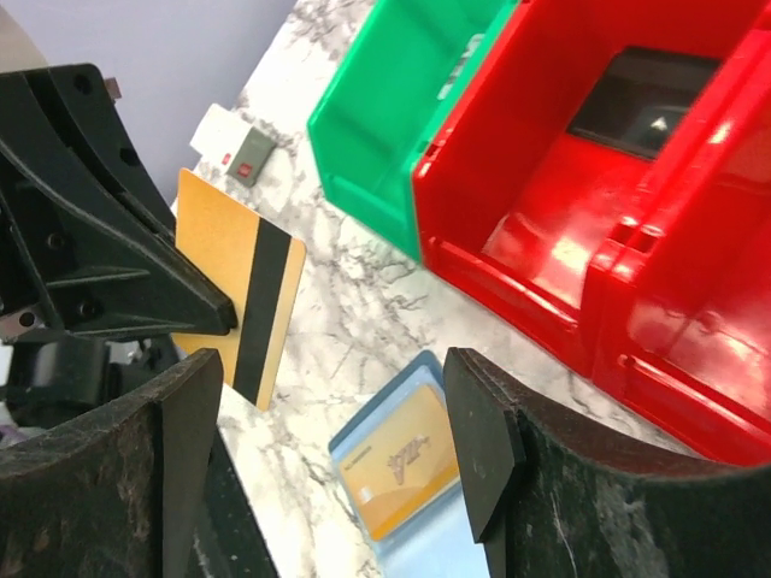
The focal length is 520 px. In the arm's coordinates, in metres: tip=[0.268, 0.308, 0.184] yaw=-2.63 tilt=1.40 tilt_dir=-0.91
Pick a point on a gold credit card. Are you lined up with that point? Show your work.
Gold credit card: at (398, 469)
Going straight down, the gripper lands at: (560, 438)
Offset right in the image ≈ -0.097 m
Offset up in the image ≈ -0.006 m
Image right, in the arm's axes = (cos(yaw), sin(yaw)) = (cos(-2.63), sin(-2.63)) = (-0.872, -0.490)
Image up, in the arm's axes = (-sin(yaw), cos(yaw)) = (0.490, -0.872)
Move = offset right * image right + offset up * image up = -0.097 * (-0.872, -0.490) + (-0.006) * (0.490, -0.872) = (0.082, 0.053) m
Goal = tip + move = (0.268, 0.308) + (0.082, 0.053) = (0.350, 0.361) m
Distance to move = sqrt(0.082^2 + 0.053^2) = 0.098 m
Lined up (within 0.02 m)? 0.098 >= 0.02, so no
